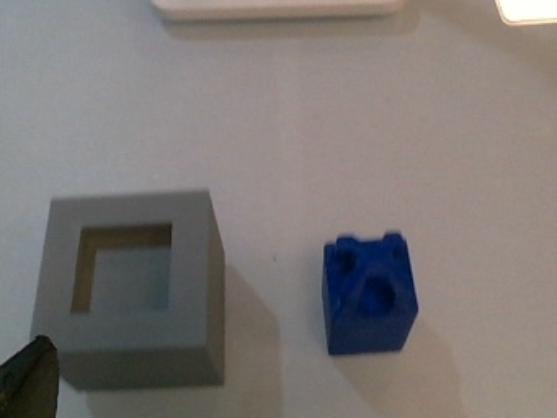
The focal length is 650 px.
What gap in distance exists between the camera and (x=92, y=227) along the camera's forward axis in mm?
350

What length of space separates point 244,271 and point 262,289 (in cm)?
1.7

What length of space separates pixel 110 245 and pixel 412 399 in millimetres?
193

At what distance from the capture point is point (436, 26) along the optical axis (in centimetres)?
54.3

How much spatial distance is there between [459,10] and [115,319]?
1.302 ft

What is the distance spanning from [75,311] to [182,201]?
0.080 metres

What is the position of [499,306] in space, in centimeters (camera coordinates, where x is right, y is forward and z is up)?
(13.7, 40.4, -6.1)

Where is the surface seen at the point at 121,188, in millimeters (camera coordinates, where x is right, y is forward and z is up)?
(-111, 461, 14)

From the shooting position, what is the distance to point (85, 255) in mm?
347

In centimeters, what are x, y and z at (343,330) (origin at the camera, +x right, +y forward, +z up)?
(3.5, 35.1, -6.6)

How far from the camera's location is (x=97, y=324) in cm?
31.8

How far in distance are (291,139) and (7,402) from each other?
41.2cm

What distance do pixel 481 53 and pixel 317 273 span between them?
241 millimetres

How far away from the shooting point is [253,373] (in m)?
0.384

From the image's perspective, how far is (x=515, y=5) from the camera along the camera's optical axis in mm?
548

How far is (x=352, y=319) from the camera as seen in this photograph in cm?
33.8

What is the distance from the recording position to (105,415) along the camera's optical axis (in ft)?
1.217

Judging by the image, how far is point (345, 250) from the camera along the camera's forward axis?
339 millimetres
